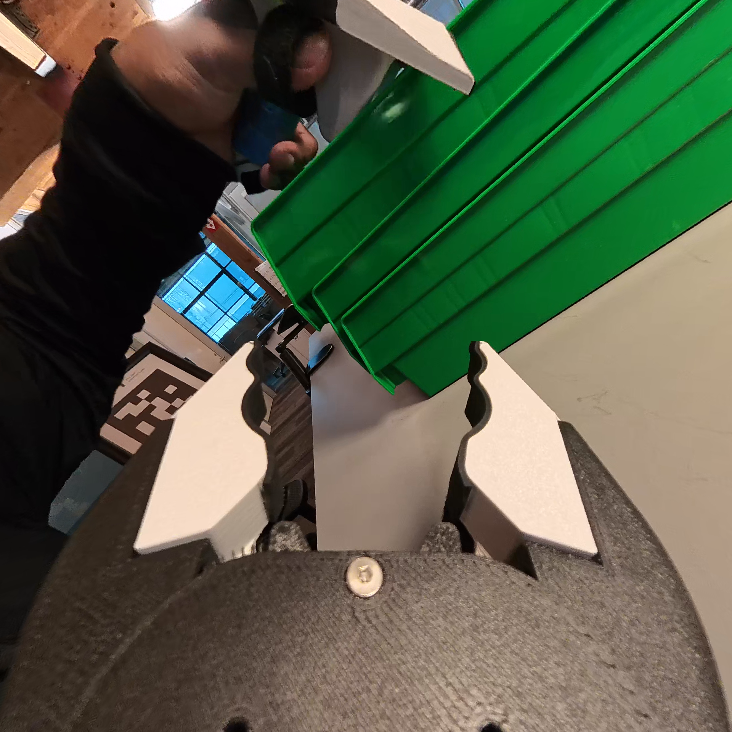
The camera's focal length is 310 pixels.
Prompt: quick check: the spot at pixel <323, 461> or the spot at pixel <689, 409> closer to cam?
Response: The spot at pixel <689, 409>.

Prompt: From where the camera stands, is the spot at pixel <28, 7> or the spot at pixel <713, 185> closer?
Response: The spot at pixel <713, 185>.

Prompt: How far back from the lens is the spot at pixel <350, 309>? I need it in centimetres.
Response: 20.0 centimeters.

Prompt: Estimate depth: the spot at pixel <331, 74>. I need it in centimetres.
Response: 15.2 centimeters.

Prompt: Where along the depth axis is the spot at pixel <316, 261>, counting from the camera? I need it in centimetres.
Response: 18.7 centimeters.

